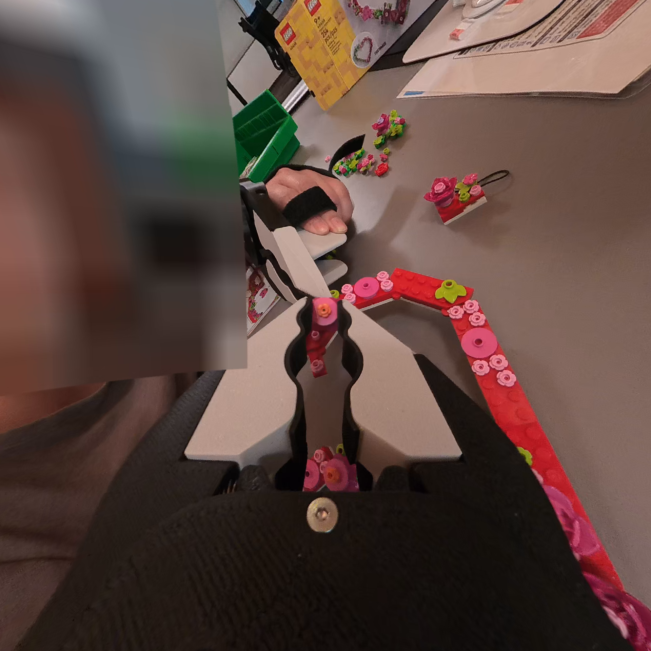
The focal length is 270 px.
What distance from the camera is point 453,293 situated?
0.472ft

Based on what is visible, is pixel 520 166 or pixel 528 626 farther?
pixel 520 166

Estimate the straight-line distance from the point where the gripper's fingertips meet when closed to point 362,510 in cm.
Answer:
11.3

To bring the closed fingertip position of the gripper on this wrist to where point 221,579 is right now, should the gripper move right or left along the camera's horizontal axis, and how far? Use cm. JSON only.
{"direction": "left", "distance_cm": 1.6}

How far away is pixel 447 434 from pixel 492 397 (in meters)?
0.063

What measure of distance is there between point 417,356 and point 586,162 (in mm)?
191

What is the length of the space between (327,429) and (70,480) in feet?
0.688

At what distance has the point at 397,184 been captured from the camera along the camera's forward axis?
28.9 cm

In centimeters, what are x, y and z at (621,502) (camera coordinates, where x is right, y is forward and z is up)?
(11.5, 10.6, -6.9)

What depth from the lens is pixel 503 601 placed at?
4.0 cm

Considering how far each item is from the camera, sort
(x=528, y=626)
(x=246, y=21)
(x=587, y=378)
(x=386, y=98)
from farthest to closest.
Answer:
(x=246, y=21) → (x=386, y=98) → (x=587, y=378) → (x=528, y=626)

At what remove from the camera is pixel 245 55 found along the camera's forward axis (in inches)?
182.62

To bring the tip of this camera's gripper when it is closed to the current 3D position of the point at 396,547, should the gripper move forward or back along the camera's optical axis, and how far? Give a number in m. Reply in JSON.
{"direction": "back", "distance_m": 0.107}

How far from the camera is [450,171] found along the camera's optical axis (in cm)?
24.7

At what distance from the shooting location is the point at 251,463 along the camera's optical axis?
0.064 metres

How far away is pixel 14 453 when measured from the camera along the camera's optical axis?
206 millimetres

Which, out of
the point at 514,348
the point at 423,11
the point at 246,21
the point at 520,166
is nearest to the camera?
the point at 514,348

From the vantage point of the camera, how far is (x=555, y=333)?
143mm

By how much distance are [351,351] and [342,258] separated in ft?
0.685

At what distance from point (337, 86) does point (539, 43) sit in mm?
366

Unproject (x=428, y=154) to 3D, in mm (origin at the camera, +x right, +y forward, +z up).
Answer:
(105, 278, 175)

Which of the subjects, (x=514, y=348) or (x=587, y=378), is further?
(x=514, y=348)

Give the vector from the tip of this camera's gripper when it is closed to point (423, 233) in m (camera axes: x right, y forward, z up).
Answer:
(0.084, 0.081, 0.065)

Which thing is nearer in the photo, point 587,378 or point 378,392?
point 378,392

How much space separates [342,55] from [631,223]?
546 mm

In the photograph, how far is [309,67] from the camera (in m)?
0.486

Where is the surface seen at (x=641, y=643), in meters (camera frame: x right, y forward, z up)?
(0.086, 0.074, -0.086)
